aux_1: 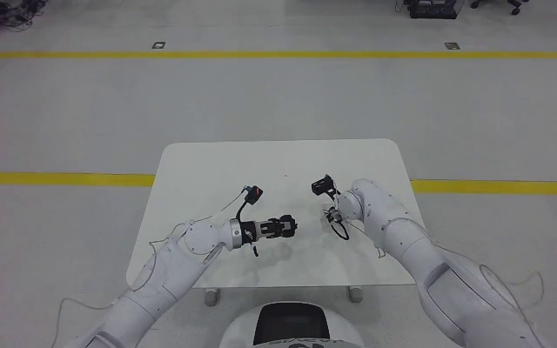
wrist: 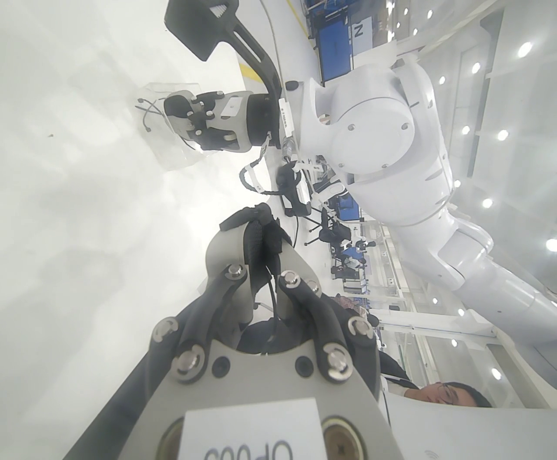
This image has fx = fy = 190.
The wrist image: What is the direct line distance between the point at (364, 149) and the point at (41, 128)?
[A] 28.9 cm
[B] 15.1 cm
[A]
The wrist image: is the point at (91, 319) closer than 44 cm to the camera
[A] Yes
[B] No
[A]
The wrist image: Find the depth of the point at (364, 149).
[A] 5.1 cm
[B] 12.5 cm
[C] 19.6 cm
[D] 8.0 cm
[C]
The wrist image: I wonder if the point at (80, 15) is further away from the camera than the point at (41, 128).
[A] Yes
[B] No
[A]
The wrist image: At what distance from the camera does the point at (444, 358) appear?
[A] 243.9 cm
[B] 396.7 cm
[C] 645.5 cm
[B]
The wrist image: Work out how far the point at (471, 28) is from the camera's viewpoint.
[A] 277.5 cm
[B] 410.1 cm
[B]
